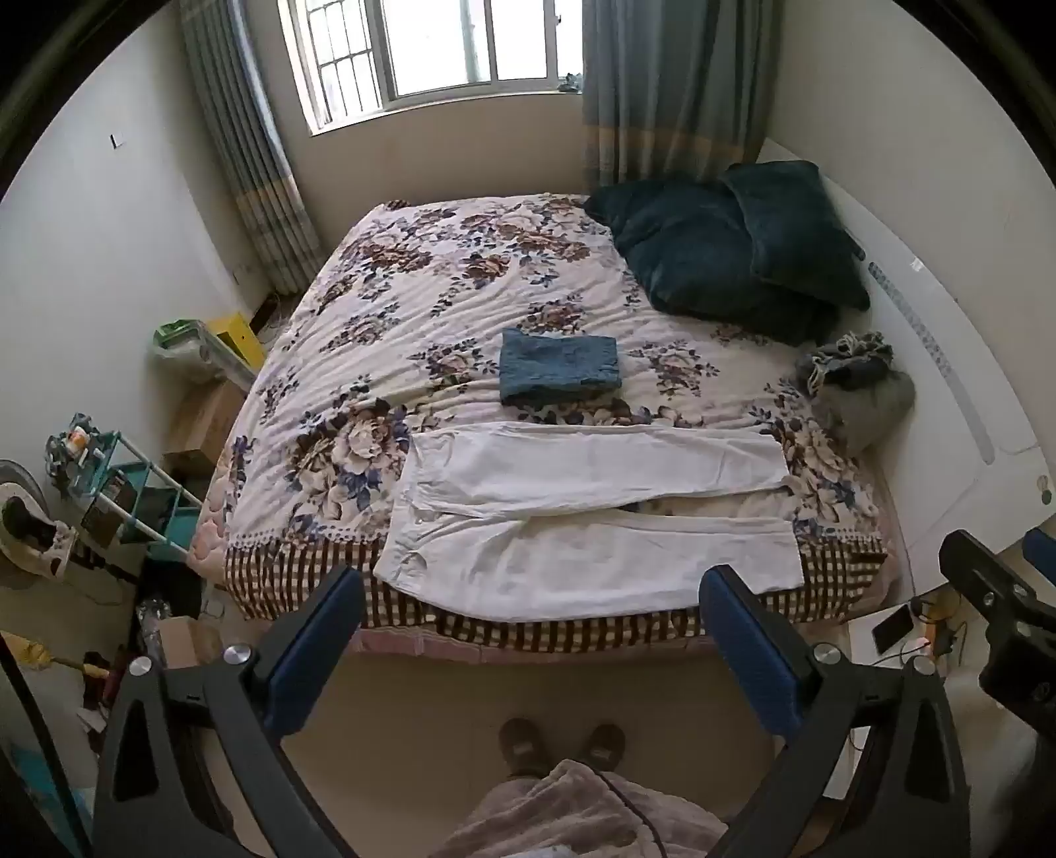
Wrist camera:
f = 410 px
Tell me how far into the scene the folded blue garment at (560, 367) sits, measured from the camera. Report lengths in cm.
93.9 centimetres.

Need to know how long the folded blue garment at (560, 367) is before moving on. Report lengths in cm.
29.0 centimetres.

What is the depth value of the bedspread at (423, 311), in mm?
1142 millimetres.

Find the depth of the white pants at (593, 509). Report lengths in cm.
78.1 centimetres.

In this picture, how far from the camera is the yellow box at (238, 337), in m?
1.529 metres.

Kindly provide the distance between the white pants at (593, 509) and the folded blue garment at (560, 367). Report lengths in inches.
13.8 inches.

